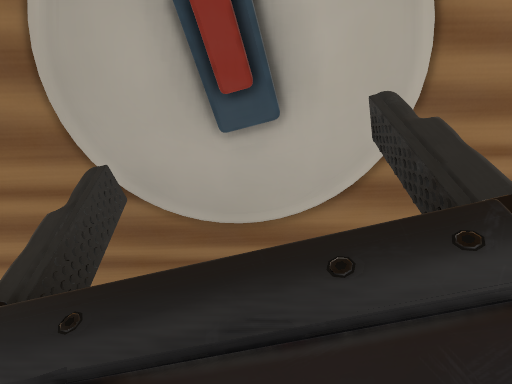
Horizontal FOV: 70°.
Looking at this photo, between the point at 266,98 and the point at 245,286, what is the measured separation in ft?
0.64

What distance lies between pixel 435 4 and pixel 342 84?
0.264 ft

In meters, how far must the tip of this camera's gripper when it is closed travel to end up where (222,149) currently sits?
0.14

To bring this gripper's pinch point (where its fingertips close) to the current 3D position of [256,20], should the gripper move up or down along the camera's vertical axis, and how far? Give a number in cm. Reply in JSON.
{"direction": "up", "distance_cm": 8.6}

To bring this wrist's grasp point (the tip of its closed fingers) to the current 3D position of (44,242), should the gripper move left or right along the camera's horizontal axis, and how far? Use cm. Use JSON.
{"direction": "left", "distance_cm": 6.0}

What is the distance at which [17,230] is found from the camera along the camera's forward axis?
350 mm

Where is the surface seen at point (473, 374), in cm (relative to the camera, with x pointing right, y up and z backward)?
(2.5, -2.1, -4.3)

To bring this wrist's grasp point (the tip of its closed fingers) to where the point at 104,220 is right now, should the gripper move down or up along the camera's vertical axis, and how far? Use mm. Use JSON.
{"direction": "down", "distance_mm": 28}

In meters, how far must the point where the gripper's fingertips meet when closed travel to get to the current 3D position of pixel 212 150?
0.14

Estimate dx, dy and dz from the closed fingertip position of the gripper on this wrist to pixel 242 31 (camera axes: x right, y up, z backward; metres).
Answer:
(-0.001, 0.079, -0.064)

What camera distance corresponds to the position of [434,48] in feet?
0.88

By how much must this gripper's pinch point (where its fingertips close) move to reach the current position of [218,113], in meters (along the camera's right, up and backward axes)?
(-0.018, 0.036, -0.093)

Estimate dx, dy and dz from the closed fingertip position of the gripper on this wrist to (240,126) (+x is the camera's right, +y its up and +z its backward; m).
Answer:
(-0.003, 0.028, -0.099)

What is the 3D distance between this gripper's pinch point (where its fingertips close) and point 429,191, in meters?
0.08

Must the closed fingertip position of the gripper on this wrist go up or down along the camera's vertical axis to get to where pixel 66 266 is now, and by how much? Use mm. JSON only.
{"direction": "down", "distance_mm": 41}

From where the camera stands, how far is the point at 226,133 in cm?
28.0

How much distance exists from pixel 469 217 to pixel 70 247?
0.11 metres

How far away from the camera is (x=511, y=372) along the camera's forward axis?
0.137 ft

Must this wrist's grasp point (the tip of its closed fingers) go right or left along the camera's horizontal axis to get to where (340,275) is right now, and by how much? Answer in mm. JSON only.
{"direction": "right", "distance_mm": 21}

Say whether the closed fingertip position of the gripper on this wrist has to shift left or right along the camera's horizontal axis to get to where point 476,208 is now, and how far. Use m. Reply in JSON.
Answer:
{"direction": "right", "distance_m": 0.046}
